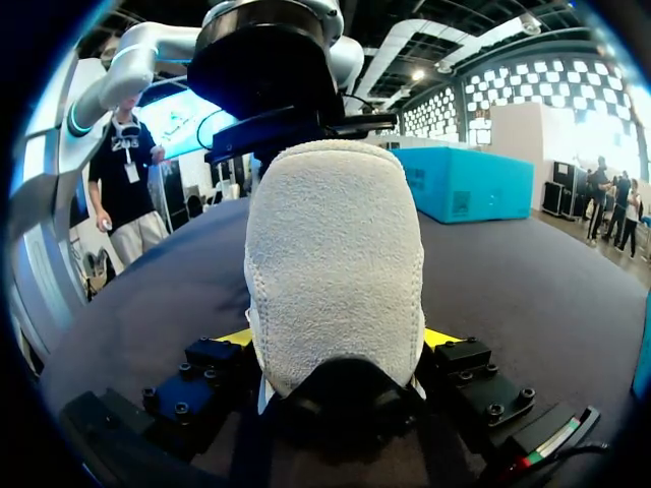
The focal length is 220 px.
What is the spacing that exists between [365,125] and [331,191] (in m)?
0.08

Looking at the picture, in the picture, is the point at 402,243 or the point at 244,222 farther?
the point at 244,222

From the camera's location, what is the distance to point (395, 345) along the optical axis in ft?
0.24

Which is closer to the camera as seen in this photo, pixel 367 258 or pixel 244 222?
pixel 367 258

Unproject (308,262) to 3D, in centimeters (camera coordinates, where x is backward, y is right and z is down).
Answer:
(-7.4, -1.1, 0.4)

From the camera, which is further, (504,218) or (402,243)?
(504,218)

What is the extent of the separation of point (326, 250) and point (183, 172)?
3.45m

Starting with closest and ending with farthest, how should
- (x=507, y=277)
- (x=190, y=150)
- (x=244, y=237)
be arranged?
(x=507, y=277)
(x=244, y=237)
(x=190, y=150)

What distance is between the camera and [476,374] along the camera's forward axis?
6.0 centimetres

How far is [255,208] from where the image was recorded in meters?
0.08

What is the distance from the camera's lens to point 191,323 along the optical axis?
0.16 meters

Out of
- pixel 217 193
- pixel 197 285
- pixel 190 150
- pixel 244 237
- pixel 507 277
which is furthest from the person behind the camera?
pixel 217 193

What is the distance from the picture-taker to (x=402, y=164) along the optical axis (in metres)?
0.50

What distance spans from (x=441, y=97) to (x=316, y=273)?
7.45 metres

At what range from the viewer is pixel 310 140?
4.59 inches

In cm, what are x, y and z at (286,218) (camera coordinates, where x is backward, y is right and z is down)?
(-7.5, -1.9, -1.1)

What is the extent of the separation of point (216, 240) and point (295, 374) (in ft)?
1.24

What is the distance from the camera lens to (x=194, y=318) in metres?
0.17

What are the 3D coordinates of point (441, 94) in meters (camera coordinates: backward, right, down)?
(-4.781, 3.176, -4.847)

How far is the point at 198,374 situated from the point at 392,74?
744.4cm

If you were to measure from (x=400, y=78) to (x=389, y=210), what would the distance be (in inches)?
296.20

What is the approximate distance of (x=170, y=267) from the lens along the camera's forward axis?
0.27m

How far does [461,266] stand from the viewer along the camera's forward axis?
0.22 m
